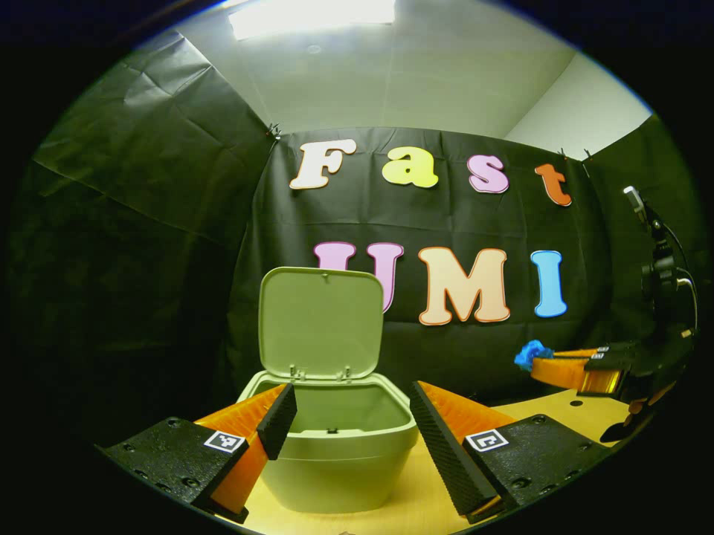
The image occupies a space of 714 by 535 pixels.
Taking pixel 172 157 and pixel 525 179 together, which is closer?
pixel 172 157

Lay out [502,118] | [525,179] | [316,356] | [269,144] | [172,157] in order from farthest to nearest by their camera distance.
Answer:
[502,118]
[269,144]
[525,179]
[172,157]
[316,356]

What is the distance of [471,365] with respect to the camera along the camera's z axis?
687mm

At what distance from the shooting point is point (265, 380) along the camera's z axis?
0.306 meters

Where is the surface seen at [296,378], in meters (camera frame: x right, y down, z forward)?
(-0.097, 0.201, 0.328)

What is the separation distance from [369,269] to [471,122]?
78.95 inches

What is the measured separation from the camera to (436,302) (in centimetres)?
74.2

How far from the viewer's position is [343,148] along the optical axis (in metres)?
0.918

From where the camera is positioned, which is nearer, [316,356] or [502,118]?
[316,356]

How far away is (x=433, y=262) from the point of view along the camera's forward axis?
764 millimetres

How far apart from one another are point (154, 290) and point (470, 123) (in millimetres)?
2537

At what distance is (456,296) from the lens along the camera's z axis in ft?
2.407

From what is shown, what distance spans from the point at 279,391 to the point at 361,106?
2.338 meters

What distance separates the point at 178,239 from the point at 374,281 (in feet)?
1.863

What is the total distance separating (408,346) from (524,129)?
2.102 meters

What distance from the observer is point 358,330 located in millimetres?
352

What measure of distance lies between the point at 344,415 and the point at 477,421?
1.123 feet

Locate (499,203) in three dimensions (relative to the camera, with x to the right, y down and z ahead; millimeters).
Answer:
(560, -288, 771)

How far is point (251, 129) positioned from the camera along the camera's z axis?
0.766 meters

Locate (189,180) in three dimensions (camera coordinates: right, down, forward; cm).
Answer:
(-49.6, -29.6, 52.0)

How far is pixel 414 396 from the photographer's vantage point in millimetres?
127

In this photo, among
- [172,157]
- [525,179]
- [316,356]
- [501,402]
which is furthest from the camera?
[525,179]

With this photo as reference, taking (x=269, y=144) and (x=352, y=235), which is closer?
(x=352, y=235)
